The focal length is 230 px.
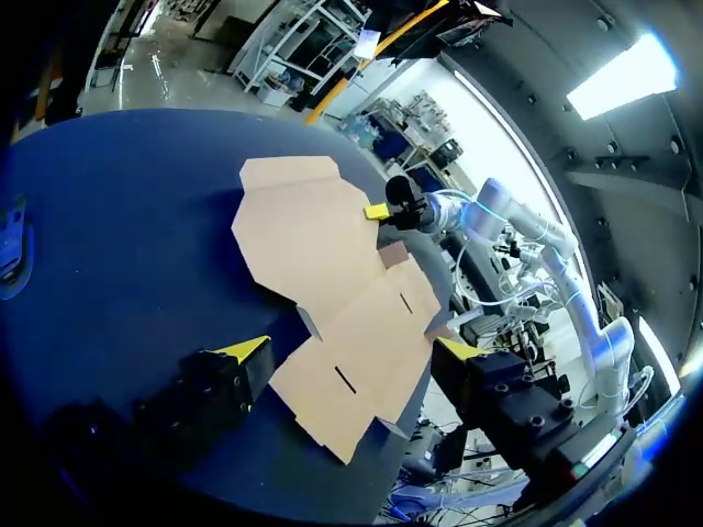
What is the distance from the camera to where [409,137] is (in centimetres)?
396.6

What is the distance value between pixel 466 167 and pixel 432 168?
2.761ft

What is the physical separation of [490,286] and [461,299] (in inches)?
33.21

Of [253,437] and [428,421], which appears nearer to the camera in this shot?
[253,437]

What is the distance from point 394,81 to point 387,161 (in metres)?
1.788

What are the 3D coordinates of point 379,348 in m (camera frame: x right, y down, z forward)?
(0.038, 0.133, 0.320)

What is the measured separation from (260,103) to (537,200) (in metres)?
5.263

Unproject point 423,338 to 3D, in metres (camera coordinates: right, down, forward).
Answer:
(0.135, 0.156, 0.413)

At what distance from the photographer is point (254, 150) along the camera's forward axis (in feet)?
1.208

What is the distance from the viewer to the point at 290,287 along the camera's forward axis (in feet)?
0.853

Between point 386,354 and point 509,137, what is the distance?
519.1cm

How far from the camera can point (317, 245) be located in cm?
30.4

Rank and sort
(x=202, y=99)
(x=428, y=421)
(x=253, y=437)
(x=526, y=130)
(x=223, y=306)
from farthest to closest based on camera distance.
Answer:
(x=526, y=130) → (x=202, y=99) → (x=428, y=421) → (x=223, y=306) → (x=253, y=437)

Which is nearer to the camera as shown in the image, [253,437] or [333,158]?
[253,437]

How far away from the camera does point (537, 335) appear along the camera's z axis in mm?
3963

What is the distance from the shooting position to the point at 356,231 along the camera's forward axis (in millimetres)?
367

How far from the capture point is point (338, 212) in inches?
13.76

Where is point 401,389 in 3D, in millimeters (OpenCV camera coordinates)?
(72, 196, 301)

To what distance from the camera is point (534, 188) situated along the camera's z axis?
11.823 feet

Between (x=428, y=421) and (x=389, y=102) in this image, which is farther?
(x=389, y=102)

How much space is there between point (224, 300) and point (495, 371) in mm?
229

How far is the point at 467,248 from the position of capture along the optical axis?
1347 millimetres

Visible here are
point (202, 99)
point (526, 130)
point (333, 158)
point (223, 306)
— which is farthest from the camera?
point (526, 130)
